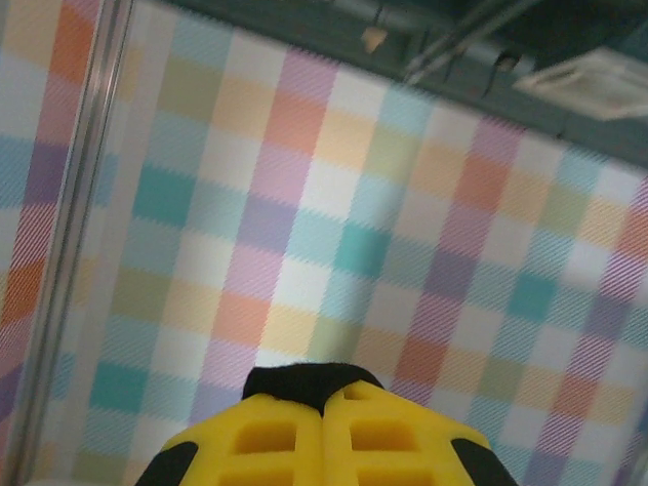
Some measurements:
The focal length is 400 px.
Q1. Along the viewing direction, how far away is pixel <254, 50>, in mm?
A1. 637

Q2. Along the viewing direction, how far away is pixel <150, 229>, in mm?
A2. 660

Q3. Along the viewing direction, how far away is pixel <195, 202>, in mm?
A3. 663

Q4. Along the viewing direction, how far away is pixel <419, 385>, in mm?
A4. 773

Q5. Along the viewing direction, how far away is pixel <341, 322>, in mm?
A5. 731

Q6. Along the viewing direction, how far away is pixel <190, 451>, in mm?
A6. 62

